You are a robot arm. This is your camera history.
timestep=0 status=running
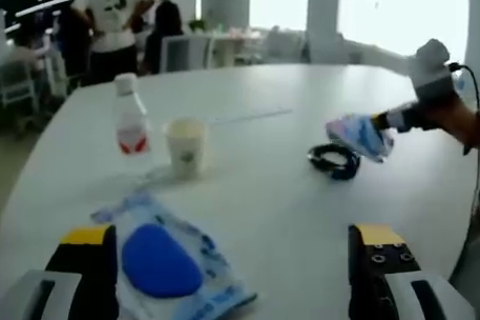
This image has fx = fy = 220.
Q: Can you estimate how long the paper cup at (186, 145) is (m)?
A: 0.090 meters
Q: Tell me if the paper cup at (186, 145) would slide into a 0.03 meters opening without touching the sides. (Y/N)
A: N
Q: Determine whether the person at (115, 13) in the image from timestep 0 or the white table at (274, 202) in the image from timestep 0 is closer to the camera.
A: The white table
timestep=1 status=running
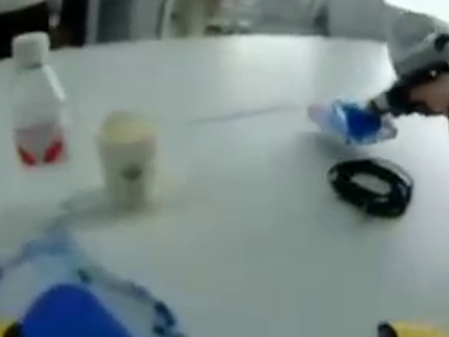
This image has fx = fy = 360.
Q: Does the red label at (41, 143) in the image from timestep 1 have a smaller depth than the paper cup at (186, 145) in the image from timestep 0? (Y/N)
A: Y
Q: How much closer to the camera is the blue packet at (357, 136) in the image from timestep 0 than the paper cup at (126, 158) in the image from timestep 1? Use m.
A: 0.050 meters
